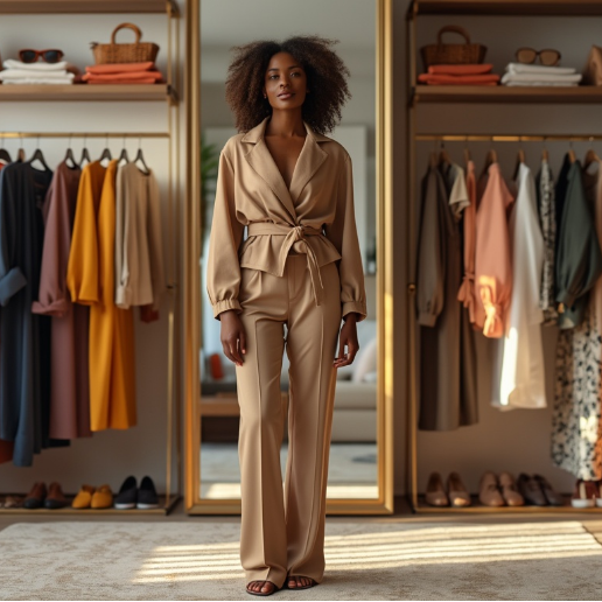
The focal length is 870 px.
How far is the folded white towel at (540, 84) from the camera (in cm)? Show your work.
Edges: (505, 84), (578, 84)
True size ≈ 32.5 cm
Apparent size = 578 - 505 = 73 px
Distance from the camera = focal length · true size / apparent size = 870 · 32.5 / 73 = 387.3 cm
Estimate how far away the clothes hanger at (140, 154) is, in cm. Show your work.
Edges: (138, 138), (151, 173)
True size ≈ 16.9 cm
Apparent size = √((151 - 138)² + (173 - 138)²) = 37 px
Distance from the camera = focal length · true size / apparent size = 870 · 16.9 / 37 = 397.4 cm
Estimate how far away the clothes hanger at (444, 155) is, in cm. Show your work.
Edges: (440, 140), (448, 164)
True size ≈ 11.7 cm
Apparent size = √((448 - 440)² + (164 - 140)²) = 25 px
Distance from the camera = focal length · true size / apparent size = 870 · 11.7 / 25 = 407.2 cm
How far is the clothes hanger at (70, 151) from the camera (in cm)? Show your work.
Edges: (69, 136), (77, 168)
True size ≈ 15.9 cm
Apparent size = √((77 - 69)² + (168 - 136)²) = 33 px
Distance from the camera = focal length · true size / apparent size = 870 · 15.9 / 33 = 419.2 cm
